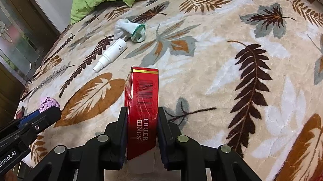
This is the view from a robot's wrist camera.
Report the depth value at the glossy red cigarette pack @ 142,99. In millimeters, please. 109 mm
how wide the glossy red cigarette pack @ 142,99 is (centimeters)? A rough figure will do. 2 cm
